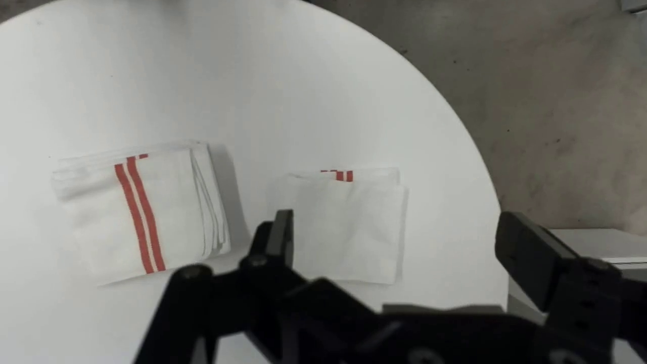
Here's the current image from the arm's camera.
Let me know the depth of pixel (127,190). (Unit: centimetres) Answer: 45.9
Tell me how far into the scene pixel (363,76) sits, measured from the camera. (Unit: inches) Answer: 20.1
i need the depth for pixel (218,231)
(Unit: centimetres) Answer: 47.8
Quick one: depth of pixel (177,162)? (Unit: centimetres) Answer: 46.4
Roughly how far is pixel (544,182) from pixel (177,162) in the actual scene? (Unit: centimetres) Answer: 131.8
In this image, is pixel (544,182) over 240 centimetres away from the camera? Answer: no
